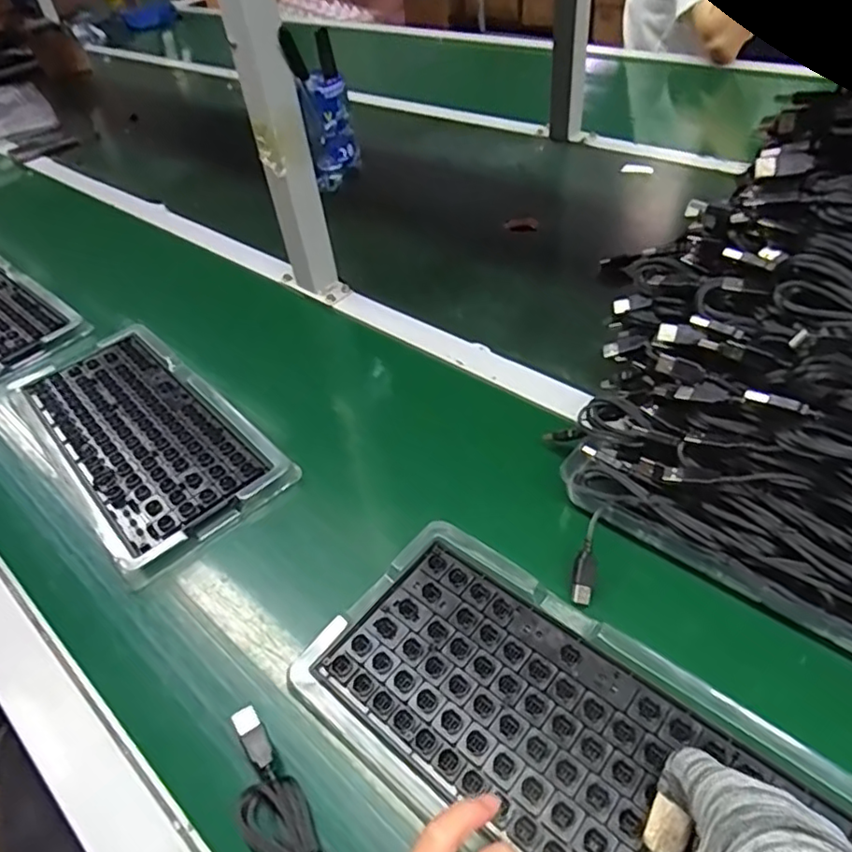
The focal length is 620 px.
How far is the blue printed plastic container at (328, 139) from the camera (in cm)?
65.6
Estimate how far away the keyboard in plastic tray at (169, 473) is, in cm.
60.2
